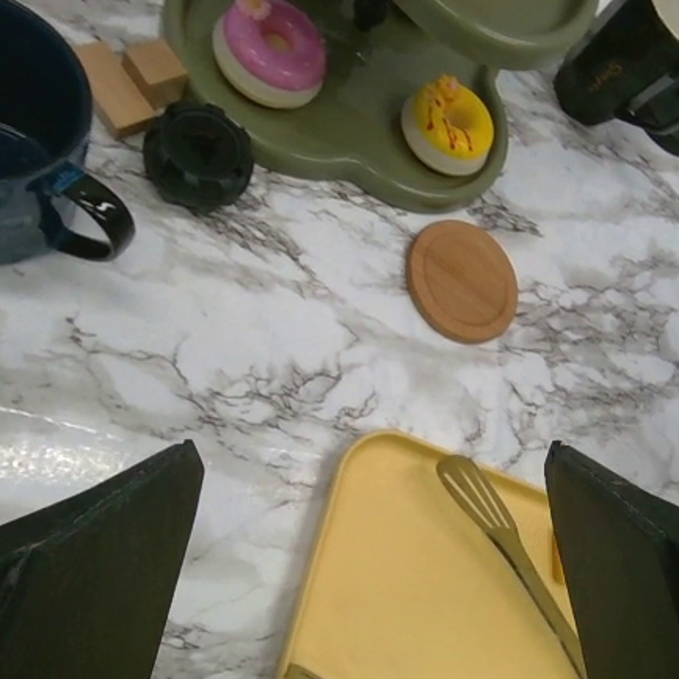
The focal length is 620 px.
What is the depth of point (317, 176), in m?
0.394
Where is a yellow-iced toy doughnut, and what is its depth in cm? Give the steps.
Location: (447, 124)
Edges: (420, 92), (480, 167)
Span in the image = √((480 − 420)² + (167 − 92)²) = 96 px
Physical span ≈ 6.6 cm
Distance from the camera = focal length × physical span / span in the image = 620 × 6.6 / 96 = 42.6 cm
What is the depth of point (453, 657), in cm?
35.5
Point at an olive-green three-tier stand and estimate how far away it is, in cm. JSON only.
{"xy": [342, 137], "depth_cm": 40.1}
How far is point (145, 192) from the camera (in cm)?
34.1
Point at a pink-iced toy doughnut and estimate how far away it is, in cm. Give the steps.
Location: (265, 43)
Edges: (215, 54), (323, 54)
Span in the image = 323 − 215 = 108 px
Physical span ≈ 6.6 cm
Distance from the camera = focal length × physical span / span in the image = 620 × 6.6 / 108 = 37.9 cm
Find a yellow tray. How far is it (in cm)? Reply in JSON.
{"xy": [416, 620], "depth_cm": 35.0}
